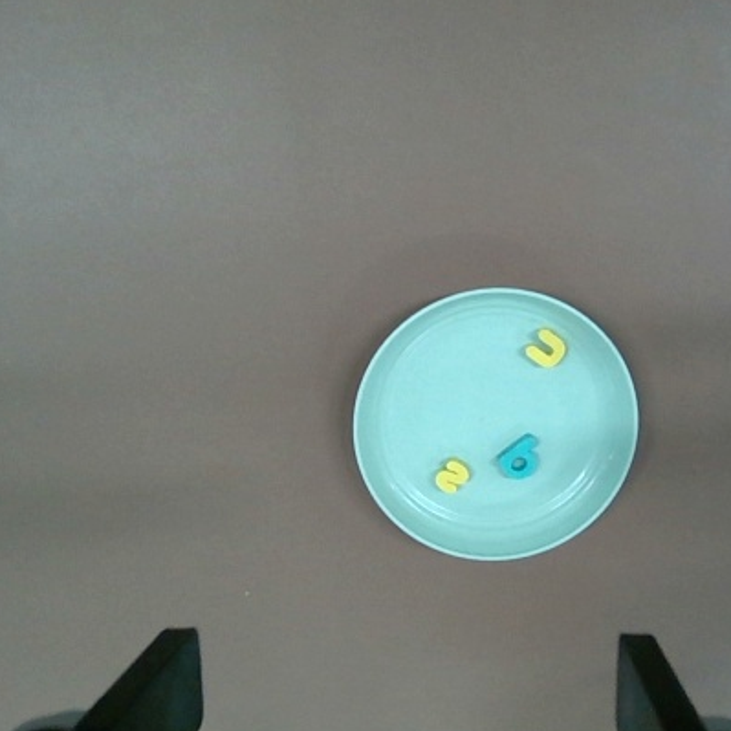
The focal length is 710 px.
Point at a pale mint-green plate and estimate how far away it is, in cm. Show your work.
Pixel: (451, 389)
Opposite edges: (354, 424), (636, 424)
Apparent span = 636 - 354 = 282 px
True span: about 19.6 cm
Distance = focal length * true span / apparent span = 710 * 19.6 / 282 = 49.3 cm
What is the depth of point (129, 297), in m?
0.482
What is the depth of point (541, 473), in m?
0.523
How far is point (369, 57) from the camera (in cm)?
44.8
